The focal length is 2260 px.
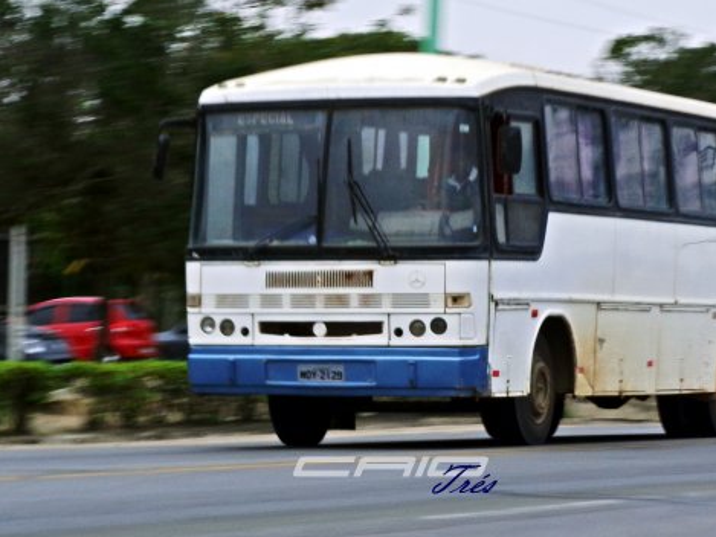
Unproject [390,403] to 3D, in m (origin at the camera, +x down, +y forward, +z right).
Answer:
(1.14, 19.02, 0.27)

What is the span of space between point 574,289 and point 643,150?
7.04 feet

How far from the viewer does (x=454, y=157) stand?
60.4ft

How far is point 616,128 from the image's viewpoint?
21106 mm

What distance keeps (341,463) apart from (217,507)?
4544mm

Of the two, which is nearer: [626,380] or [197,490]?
[197,490]

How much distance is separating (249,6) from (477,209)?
15.1m

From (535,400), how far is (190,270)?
318cm

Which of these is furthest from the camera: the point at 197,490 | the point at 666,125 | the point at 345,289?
the point at 666,125

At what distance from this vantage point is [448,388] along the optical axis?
18151 millimetres

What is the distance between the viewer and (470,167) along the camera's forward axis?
60.5 ft

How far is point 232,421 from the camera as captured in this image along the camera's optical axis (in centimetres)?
2553

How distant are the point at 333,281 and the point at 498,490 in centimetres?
519

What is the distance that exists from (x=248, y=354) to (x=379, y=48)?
654 inches

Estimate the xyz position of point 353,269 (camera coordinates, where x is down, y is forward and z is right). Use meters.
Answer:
(0.01, 18.52, -0.04)

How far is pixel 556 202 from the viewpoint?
19748 mm

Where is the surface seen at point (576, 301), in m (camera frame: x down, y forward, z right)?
(0.29, 20.17, 1.95)

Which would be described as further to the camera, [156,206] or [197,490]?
[156,206]

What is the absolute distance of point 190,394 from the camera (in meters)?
25.0

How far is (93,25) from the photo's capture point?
104ft

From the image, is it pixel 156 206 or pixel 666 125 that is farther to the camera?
pixel 156 206

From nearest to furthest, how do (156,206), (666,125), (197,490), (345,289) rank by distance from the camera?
(197,490), (345,289), (666,125), (156,206)

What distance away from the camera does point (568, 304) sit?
65.7 ft
